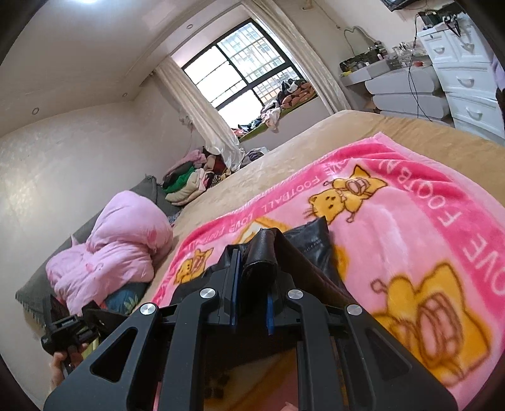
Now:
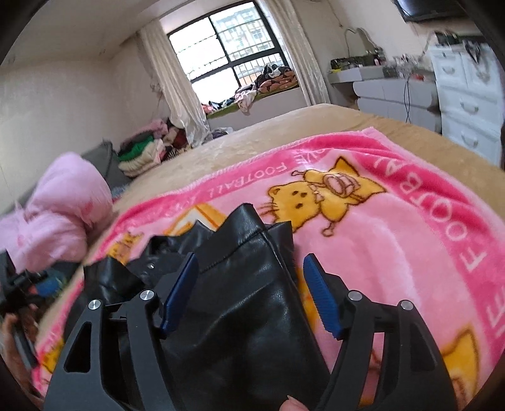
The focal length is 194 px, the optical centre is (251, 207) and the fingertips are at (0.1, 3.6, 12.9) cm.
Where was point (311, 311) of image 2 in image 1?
[342, 269]
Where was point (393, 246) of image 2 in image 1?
[389, 219]
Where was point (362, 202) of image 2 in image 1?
[371, 196]
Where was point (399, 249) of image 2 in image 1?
[393, 220]
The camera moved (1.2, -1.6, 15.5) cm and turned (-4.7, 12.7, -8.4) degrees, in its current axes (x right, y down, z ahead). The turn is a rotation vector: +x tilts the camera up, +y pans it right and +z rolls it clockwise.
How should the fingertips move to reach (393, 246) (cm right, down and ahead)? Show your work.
Match in image 1: (389, 219)
Lens distortion: too large to triangulate
Estimated depth ≈ 17.5 cm
Right of the camera ≈ 16.3 cm
Down from the camera ≈ 4.4 cm
Offset = (right, down, depth) − fingertips = (16.3, 4.4, 17.5) − (0.1, 3.6, 12.9) = (16.2, 0.8, 4.6) cm
Is that point where the fingertips would close? no
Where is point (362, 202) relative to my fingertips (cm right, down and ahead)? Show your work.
Match in image 1: (371, 196)
Lens distortion: too large to triangulate
Estimated depth ≈ 25.8 cm
Right of the camera ≈ 16.8 cm
Down from the camera ≈ -0.7 cm
Offset = (right, down, depth) − fingertips = (16.8, -0.7, 25.8) − (0.1, 3.6, 12.9) = (16.7, -4.3, 12.9) cm
Is that point where the fingertips would close? no
